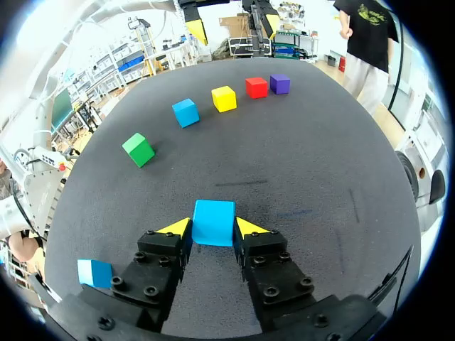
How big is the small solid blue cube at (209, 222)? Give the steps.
Physical size ≈ 2.9 cm
Endpoints: (192, 221), (233, 224)
Size in the image = √((233 − 192)² + (224 − 221)²) = 41 px
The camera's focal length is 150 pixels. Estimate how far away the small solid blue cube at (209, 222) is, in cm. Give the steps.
Depth = focal length × physical size ÷ size in the image = 150 × 2.9 ÷ 41 = 10.6 cm
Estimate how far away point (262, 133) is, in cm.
18.8
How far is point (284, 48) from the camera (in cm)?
261.8
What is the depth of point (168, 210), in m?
0.143
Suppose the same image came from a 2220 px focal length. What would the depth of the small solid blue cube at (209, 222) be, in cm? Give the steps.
Depth = focal length × physical size ÷ size in the image = 2220 × 2.9 ÷ 41 = 157.0 cm
